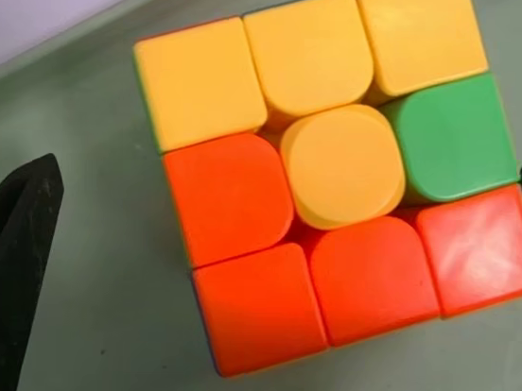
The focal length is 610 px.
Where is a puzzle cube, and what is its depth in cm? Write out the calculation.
Position in the image: (366, 273)
Edges: (296, 1), (383, 331)
Apparent size = √((383 - 296)² + (331 - 1)²) = 341 px
True size ≈ 5.5 cm
Depth = focal length · true size / apparent size = 610 · 5.5 / 341 = 9.8 cm
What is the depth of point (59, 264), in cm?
15.1
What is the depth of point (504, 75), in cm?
15.6
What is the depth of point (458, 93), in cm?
9.9
